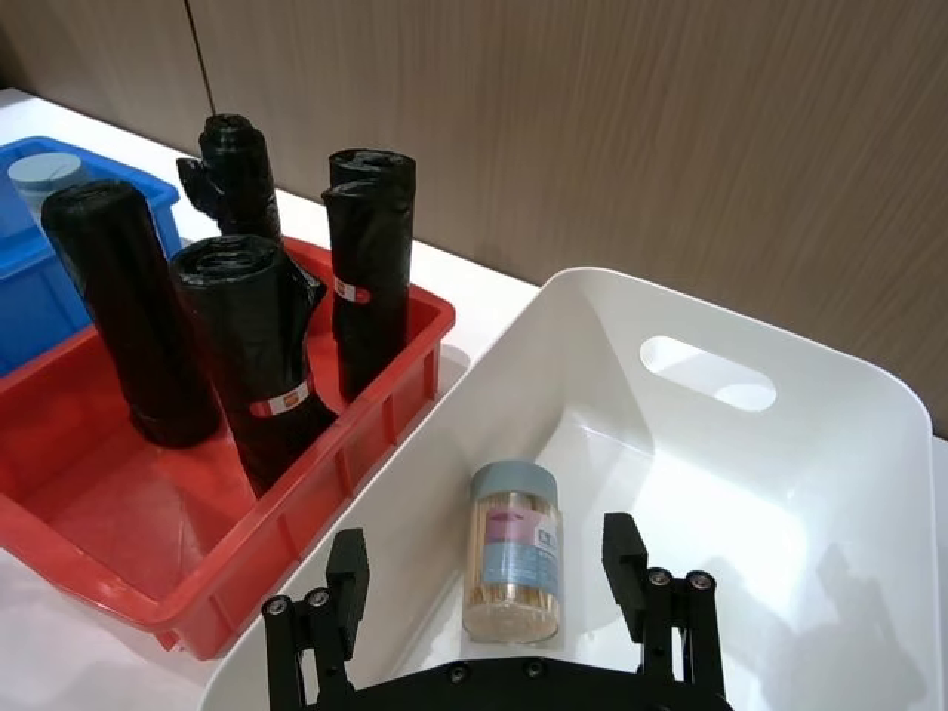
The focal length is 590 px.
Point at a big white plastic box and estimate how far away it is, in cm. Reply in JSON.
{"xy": [768, 467], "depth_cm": 35.7}
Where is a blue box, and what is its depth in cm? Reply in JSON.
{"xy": [40, 304], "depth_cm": 39.9}
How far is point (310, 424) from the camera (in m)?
0.304
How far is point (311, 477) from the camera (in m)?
0.287
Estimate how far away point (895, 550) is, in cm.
24.3
